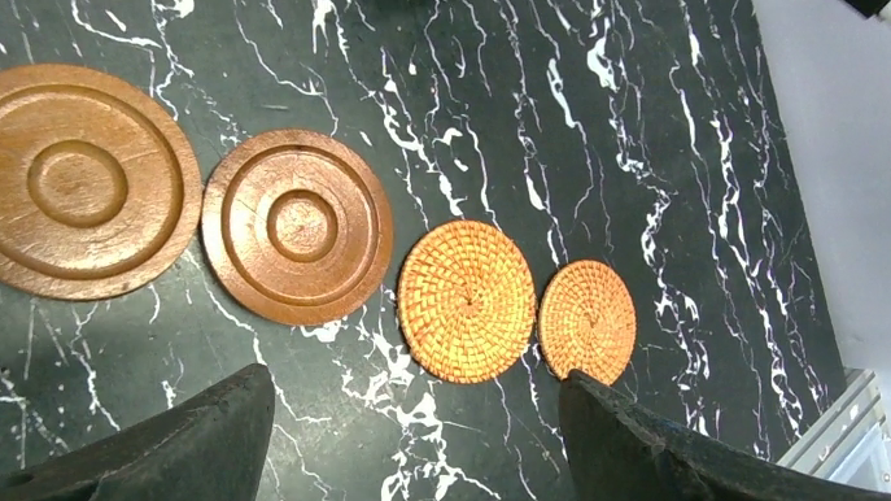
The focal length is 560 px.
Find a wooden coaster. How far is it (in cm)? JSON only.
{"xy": [64, 170], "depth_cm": 25.9}
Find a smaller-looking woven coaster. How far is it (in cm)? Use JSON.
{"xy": [588, 310], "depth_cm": 42.2}
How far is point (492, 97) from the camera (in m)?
0.389
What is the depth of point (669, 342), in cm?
47.7
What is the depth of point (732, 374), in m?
0.519
